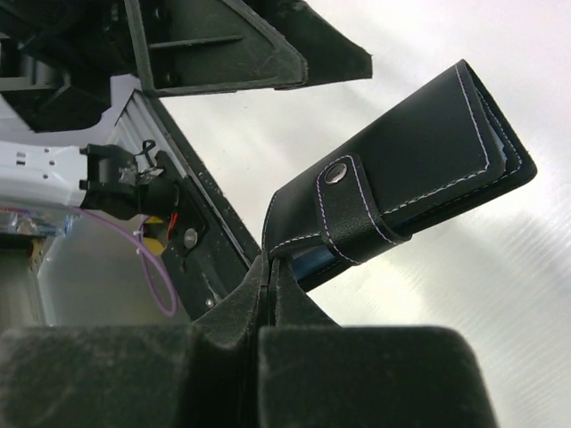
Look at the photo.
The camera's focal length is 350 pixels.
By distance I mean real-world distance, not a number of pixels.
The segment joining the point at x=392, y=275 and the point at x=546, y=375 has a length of 13.4 centimeters.
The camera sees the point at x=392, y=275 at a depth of 33.3 centimeters.
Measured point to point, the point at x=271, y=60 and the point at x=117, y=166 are 36.5 centimeters apart.
